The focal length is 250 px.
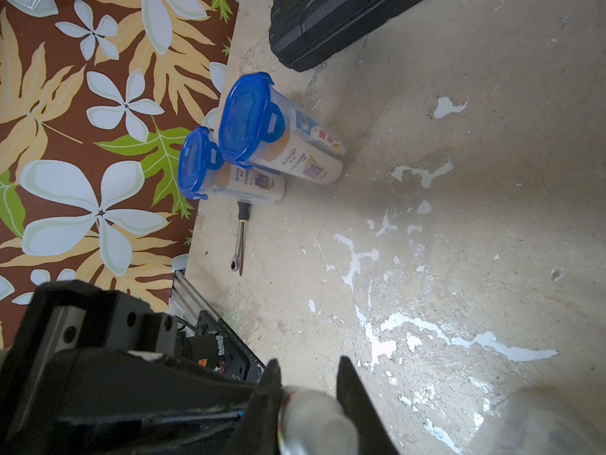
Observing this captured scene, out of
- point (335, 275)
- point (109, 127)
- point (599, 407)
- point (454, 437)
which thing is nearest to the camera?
point (599, 407)

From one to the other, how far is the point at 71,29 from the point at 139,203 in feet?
1.097

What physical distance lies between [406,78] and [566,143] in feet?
0.537

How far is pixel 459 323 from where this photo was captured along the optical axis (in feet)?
0.760

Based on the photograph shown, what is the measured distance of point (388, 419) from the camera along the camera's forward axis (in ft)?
0.882

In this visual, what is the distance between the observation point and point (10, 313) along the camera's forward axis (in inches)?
20.56

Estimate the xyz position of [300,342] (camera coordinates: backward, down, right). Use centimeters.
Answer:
(-36.9, 15.4, -0.3)

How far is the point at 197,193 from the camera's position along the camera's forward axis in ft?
1.122

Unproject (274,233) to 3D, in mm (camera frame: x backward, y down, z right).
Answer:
(-437, 9, -49)

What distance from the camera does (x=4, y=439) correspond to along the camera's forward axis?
8.5 centimetres

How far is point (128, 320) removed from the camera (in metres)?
0.135

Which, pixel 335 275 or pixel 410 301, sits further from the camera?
pixel 335 275

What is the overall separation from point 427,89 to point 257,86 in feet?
0.597

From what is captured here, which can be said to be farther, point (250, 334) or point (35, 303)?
point (250, 334)

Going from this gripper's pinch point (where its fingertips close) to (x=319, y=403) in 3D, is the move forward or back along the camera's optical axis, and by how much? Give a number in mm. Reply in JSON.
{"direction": "back", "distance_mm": 22}

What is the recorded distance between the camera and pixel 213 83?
695mm

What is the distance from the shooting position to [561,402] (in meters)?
0.182

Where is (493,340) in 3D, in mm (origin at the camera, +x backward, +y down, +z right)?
(-213, 88, 161)

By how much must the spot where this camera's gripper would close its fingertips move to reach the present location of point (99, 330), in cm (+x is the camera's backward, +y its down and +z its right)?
(-2.3, -0.6, -9.5)

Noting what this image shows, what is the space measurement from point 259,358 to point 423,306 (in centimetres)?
29.6

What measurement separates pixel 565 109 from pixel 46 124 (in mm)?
772

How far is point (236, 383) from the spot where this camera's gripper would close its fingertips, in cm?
3.2

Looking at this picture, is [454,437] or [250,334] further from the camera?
[250,334]

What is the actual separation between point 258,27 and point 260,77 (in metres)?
0.411

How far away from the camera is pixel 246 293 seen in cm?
47.5

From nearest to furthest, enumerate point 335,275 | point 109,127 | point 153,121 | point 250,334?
point 335,275, point 250,334, point 109,127, point 153,121

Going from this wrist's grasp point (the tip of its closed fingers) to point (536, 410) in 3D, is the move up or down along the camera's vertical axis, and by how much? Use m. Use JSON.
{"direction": "down", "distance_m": 0.079}
